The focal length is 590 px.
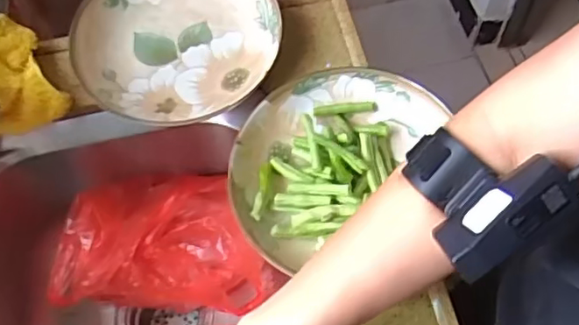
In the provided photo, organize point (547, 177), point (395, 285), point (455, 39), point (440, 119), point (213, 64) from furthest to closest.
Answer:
1. point (455, 39)
2. point (213, 64)
3. point (440, 119)
4. point (395, 285)
5. point (547, 177)

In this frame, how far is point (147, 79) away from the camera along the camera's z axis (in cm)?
58.1

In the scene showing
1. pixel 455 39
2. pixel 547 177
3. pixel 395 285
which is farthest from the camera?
pixel 455 39

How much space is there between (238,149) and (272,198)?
51 mm

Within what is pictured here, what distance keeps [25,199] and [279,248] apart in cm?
28.0

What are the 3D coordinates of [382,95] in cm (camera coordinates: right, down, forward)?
(8.4, -6.0, 53.4)

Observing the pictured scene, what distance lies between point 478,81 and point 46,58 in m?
1.116

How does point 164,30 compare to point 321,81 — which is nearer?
point 321,81

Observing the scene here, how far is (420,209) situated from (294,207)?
174 millimetres

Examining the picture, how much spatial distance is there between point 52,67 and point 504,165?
46.6 centimetres

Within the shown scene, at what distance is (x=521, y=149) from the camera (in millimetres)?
310

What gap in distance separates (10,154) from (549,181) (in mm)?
497

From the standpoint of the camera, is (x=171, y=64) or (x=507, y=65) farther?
(x=507, y=65)

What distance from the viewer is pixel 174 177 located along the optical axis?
26.62 inches

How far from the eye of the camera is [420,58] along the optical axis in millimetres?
1483

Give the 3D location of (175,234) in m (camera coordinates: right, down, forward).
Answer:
(-0.120, 0.076, 0.634)

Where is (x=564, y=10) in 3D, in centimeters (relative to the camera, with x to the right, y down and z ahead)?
(72.5, -40.0, 152.7)

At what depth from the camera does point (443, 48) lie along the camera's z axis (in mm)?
1511

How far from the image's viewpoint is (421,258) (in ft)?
1.108

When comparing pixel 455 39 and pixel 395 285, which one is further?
pixel 455 39

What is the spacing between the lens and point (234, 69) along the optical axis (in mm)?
577

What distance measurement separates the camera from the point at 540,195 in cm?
28.3

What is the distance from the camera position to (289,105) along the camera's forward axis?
538mm
